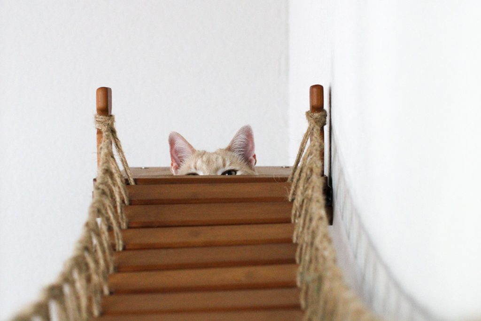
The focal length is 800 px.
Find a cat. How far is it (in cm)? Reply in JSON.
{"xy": [216, 159], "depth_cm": 128.9}
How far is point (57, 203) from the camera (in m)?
1.607
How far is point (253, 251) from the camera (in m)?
0.899
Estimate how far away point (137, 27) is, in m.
1.627
